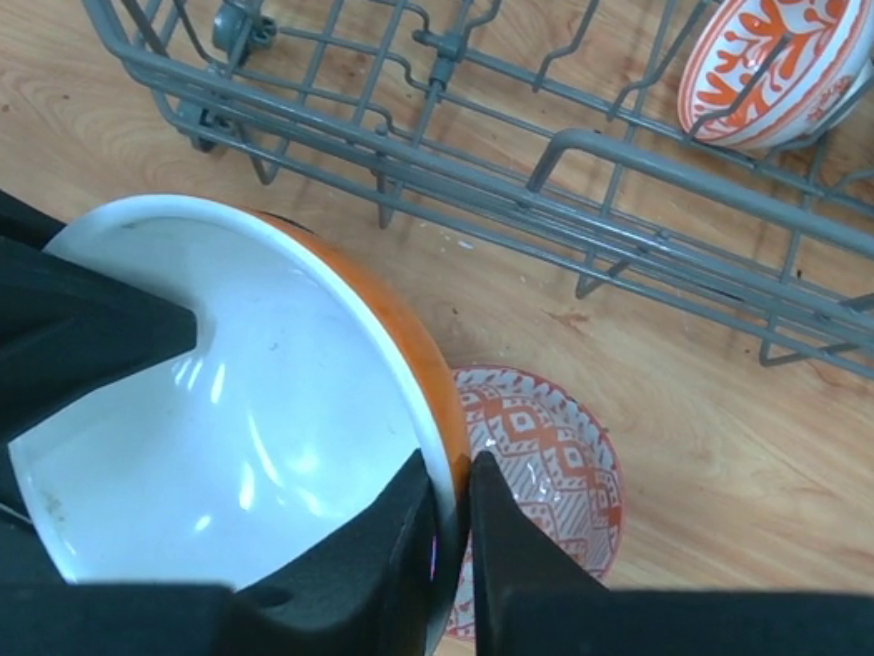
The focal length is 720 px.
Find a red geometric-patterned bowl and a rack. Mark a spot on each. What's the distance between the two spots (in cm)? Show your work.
Red geometric-patterned bowl: pixel (545, 438), depth ≈ 32.0 cm
Rack: pixel (368, 84), depth ≈ 40.7 cm
Offset across the image ≈ 21.5 cm
Depth offset = 40.7 - 32.0 = 8.7 cm
Total distance = √(offset across the image² + depth offset²) = √(21.5² + 8.7²) = 23.2 cm
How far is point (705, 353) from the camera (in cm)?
42.3
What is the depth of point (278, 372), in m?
0.19
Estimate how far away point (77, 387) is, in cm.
16.6
